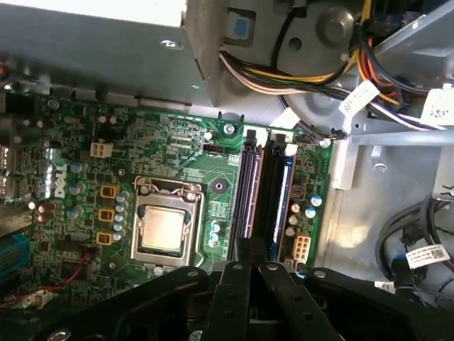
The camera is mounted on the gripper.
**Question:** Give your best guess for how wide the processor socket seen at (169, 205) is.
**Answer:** 5.0cm

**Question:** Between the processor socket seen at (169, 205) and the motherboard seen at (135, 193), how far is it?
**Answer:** 2.8cm

